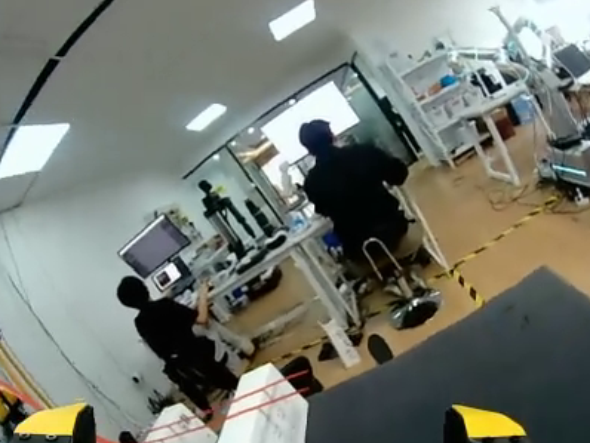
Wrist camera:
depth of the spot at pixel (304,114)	207cm
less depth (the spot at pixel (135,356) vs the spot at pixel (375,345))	the spot at pixel (375,345)
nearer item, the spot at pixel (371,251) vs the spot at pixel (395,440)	the spot at pixel (395,440)
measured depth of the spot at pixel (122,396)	223cm
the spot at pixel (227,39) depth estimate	281cm
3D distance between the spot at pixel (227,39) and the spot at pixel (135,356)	344cm
